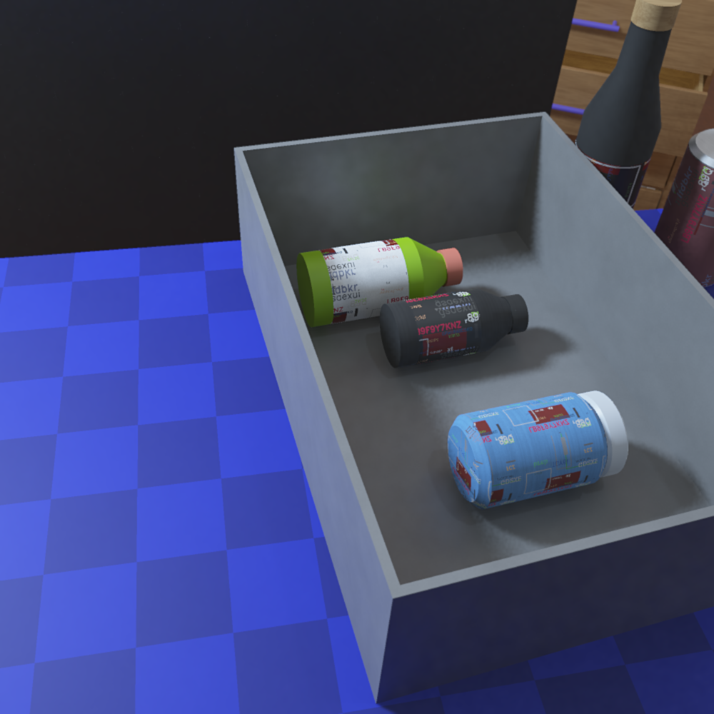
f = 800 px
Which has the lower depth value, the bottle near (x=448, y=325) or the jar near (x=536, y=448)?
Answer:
The jar
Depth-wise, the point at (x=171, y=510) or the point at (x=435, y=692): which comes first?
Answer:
The point at (x=435, y=692)
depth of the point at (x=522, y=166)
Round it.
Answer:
0.69 meters
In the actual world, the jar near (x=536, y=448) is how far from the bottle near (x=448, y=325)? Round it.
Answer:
0.13 meters
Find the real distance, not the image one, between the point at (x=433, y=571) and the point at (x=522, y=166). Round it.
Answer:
0.37 meters
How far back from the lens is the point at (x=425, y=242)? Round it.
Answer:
0.72 meters
